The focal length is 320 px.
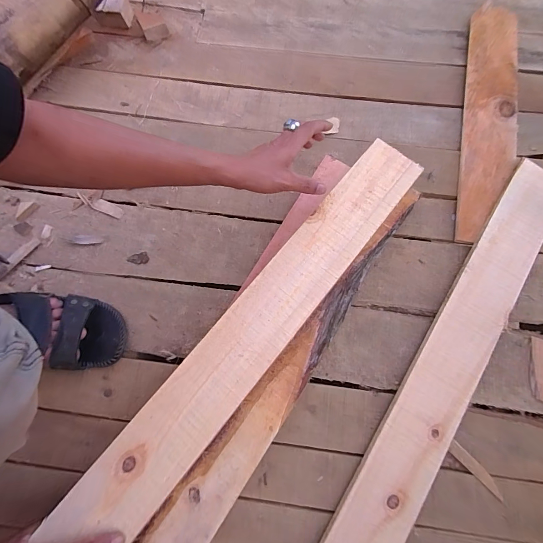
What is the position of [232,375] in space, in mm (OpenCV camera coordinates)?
(-47, 125, 408)

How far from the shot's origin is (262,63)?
0.618 m

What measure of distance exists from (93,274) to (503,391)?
26.26 inches

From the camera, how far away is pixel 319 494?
1.528ft

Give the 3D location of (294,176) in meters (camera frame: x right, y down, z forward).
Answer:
(0.029, -0.121, 0.396)

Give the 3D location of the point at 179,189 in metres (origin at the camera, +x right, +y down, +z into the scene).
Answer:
(-0.164, -0.149, 0.575)

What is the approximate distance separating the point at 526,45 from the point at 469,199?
35.5 cm

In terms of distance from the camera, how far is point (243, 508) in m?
0.466

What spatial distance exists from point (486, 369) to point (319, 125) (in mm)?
432

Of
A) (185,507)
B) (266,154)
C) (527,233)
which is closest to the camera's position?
(266,154)

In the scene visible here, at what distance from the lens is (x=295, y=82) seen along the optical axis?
1.979 ft

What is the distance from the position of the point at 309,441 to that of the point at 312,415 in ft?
0.113

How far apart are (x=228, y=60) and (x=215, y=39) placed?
0.058 m

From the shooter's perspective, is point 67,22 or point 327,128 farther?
point 67,22

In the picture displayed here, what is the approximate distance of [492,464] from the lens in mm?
460

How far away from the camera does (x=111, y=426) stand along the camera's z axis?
1.636 feet

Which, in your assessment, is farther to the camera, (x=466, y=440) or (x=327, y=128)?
(x=466, y=440)

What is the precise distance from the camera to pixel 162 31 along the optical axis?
2.040 ft

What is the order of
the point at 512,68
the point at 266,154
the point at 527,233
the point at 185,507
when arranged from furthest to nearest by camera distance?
1. the point at 512,68
2. the point at 527,233
3. the point at 185,507
4. the point at 266,154

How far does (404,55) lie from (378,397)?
2.070ft

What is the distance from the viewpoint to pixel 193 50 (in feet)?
2.055

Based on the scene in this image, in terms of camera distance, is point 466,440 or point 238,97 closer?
point 466,440

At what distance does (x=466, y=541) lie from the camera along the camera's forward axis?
444mm
